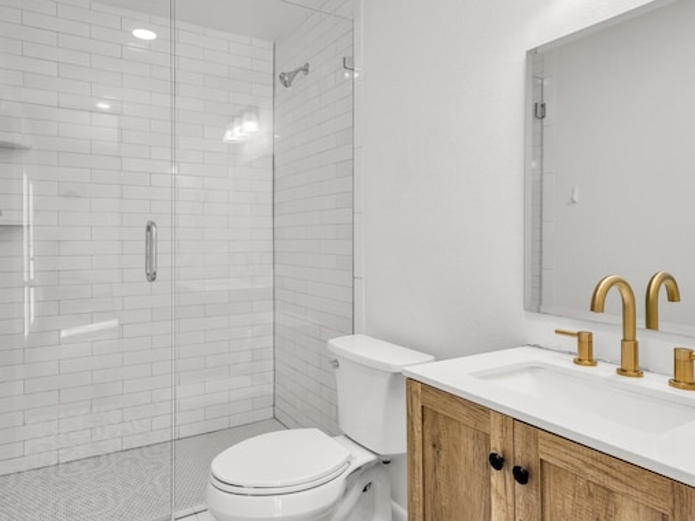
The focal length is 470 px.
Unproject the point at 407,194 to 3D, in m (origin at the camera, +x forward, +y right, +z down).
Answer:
(1.92, 0.24, -0.27)

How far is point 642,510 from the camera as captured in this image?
0.80 metres

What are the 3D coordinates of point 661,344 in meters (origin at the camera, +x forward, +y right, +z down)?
(1.20, 0.75, 0.20)

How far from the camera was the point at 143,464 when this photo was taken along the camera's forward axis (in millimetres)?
2278

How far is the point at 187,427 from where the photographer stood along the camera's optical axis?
2.50 m

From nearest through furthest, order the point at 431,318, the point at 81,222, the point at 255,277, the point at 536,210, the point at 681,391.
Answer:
the point at 681,391
the point at 536,210
the point at 431,318
the point at 81,222
the point at 255,277

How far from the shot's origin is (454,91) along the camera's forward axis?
170 centimetres

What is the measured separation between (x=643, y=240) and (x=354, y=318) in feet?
4.19

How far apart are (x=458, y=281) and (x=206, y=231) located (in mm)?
1459

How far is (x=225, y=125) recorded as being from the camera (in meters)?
2.57

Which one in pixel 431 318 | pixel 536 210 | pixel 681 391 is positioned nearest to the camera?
pixel 681 391

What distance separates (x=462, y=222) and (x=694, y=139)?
0.69 meters

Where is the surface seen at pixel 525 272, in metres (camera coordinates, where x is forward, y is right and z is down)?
(1.49, 0.54, 0.03)

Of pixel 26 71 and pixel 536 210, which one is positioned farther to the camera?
pixel 26 71

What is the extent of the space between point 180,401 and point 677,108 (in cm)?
241

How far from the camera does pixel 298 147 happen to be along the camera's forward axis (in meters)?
2.54

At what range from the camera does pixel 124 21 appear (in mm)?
2254

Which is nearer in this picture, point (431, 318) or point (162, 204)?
point (431, 318)

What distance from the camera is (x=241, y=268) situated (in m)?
2.66

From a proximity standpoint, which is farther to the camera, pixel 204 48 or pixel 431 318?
pixel 204 48

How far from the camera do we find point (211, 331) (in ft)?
8.48

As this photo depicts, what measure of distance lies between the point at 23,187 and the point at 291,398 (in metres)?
1.71

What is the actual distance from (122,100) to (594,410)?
2.38 m
